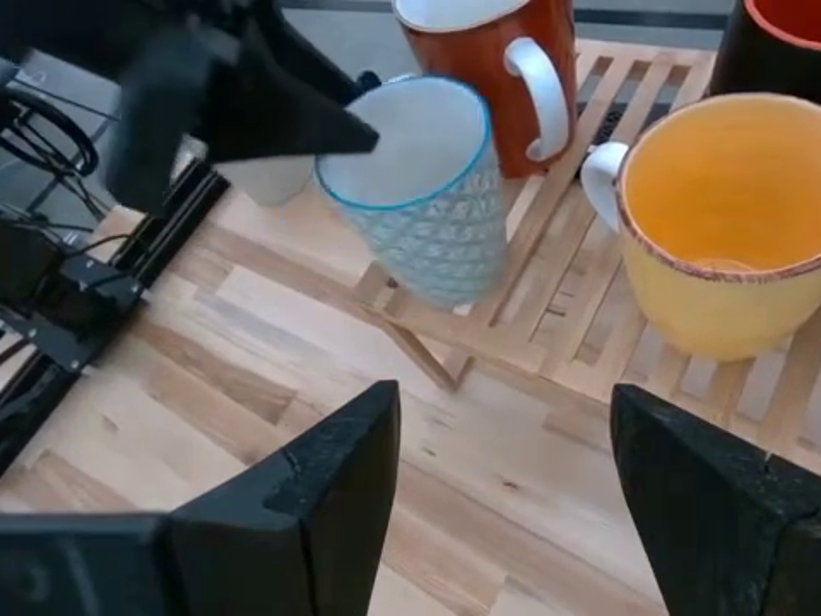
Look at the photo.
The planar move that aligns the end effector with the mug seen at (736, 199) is 10.8 centimeters right and 1.8 centimeters up.
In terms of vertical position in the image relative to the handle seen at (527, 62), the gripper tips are further down.
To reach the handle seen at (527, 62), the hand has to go right.
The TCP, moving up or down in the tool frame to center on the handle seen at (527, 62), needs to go 7.4 centimeters up.
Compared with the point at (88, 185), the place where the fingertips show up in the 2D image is lower.
